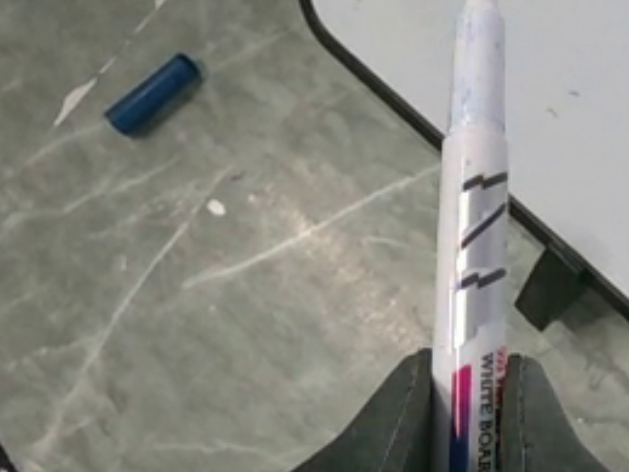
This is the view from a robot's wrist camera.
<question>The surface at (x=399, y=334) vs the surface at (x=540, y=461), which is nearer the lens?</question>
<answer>the surface at (x=540, y=461)</answer>
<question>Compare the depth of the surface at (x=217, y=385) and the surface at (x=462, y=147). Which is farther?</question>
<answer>the surface at (x=217, y=385)</answer>
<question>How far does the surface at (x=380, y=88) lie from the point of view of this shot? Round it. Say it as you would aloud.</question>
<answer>thirty-three centimetres</answer>
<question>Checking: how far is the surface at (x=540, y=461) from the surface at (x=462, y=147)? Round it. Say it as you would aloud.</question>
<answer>five centimetres</answer>
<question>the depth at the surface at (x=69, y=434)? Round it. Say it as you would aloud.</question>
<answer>forty centimetres</answer>
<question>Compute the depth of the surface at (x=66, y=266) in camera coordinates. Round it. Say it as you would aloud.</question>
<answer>forty-one centimetres</answer>
